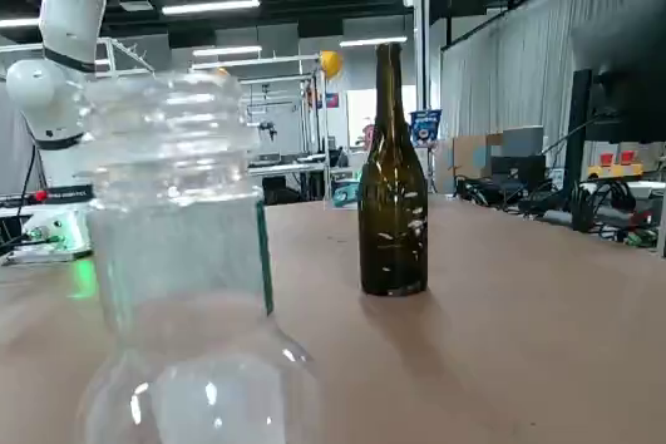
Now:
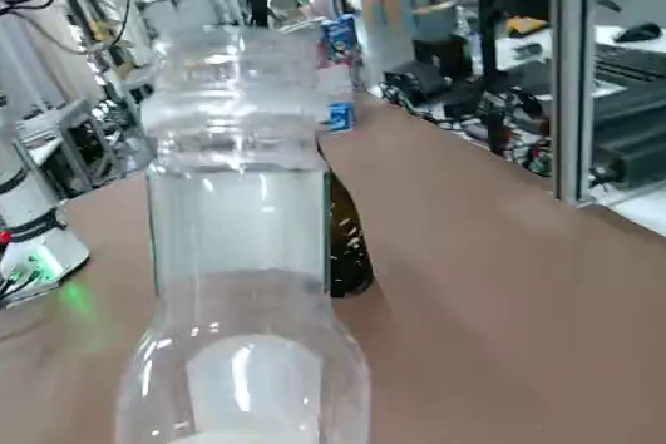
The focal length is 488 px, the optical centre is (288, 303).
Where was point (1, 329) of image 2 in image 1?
out of view
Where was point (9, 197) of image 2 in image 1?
[59, 155]
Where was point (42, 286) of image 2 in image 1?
[56, 254]
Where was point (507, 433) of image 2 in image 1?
[621, 432]
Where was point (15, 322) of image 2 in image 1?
[12, 275]
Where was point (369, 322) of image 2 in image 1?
[415, 317]
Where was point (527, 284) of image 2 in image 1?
[631, 311]
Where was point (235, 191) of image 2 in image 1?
moved
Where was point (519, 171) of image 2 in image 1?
[610, 243]
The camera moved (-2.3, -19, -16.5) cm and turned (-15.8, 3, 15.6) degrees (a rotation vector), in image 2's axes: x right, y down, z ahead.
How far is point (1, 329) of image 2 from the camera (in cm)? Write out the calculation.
In image 1: out of view, so can't triangulate
Depth ≈ 103.8 cm
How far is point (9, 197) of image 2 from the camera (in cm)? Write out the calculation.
In image 1: (59, 155)
Lens distortion: small
Corrected for the turn = (59, 155) rotated by (15.8, -3, -15.6) degrees = (-58, 71)
Disparity in y = 71 - 197 = -126 px
Pixels from centre = 71 - 303 = -232 px
Depth = (focal length * move down - pixels from centre * move ahead) / disparity = (488 * (-19) - (-232) * (-16.5)) / (-126) = (-9272 - 3828) / (-126) = -13100 / (-126) = 104.0 cm
